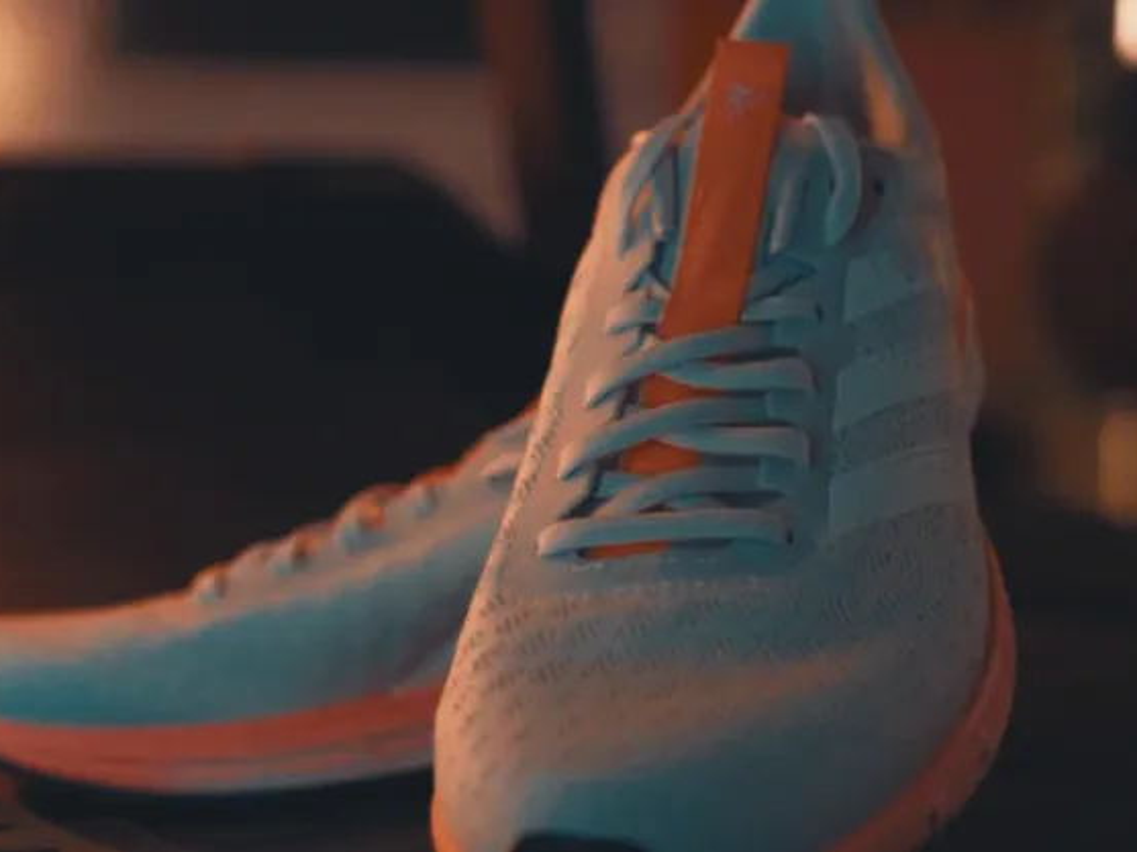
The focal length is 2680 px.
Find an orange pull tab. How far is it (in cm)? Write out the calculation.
Pixel: (717, 223)
Edge pixels: (635, 550), (762, 43)
Size in the image = sqrt((762 - 635)**2 + (550 - 43)**2) = 523 px
True size ~ 14.5 cm
Distance = focal length * true size / size in the image = 2680 * 14.5 / 523 = 74.3 cm
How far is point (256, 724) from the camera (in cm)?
78.6
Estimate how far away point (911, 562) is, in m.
0.701
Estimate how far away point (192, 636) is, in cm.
79.8
